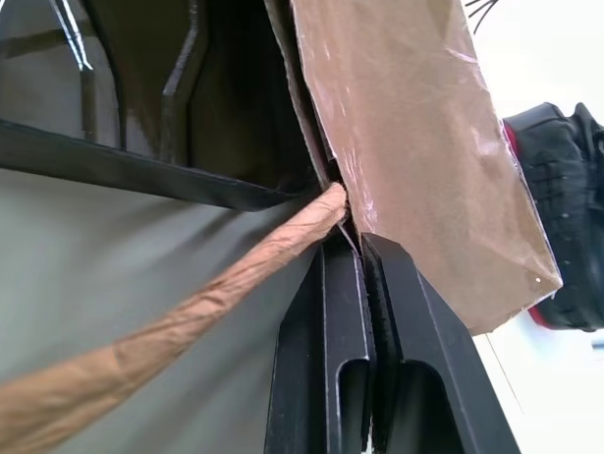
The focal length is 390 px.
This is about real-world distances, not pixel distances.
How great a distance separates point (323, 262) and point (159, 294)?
1.49 inches

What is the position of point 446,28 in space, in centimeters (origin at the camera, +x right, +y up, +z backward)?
(5.0, 6.9, -13.4)

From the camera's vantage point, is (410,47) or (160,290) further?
(410,47)

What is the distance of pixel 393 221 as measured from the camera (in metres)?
0.12

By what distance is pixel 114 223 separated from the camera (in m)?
0.08

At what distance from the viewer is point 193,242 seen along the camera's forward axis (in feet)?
0.31

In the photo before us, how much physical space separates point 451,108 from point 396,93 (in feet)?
0.07

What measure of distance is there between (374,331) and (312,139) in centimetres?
4.3

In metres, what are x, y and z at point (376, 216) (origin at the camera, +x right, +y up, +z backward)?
(0.021, 0.003, -0.112)

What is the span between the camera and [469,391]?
5.7 cm

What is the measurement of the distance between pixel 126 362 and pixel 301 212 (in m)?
0.04

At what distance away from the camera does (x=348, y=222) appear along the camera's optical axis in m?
0.08

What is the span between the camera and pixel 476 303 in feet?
0.39

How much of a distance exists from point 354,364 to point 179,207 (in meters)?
0.06

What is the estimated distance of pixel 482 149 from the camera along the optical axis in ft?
0.43

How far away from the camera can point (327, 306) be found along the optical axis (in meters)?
0.07

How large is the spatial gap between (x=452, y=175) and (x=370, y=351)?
80mm

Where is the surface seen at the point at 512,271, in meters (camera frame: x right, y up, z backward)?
(0.067, -0.014, -0.124)

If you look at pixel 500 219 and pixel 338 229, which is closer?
pixel 338 229

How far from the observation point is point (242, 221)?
0.362 ft

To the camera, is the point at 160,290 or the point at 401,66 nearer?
the point at 160,290
